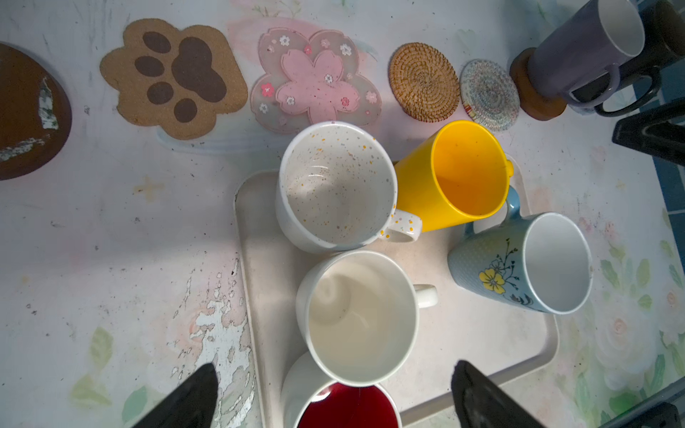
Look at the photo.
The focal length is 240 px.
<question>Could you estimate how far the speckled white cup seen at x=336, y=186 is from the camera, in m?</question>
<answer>About 0.262m.</answer>
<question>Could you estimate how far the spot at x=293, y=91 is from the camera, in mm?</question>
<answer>About 271mm.</answer>
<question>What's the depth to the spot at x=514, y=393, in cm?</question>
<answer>About 30.5cm.</answer>
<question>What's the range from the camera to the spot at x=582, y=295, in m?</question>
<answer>About 0.208m.</answer>
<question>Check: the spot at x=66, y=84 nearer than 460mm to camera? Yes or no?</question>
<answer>Yes.</answer>
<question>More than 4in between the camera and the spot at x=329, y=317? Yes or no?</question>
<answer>Yes.</answer>
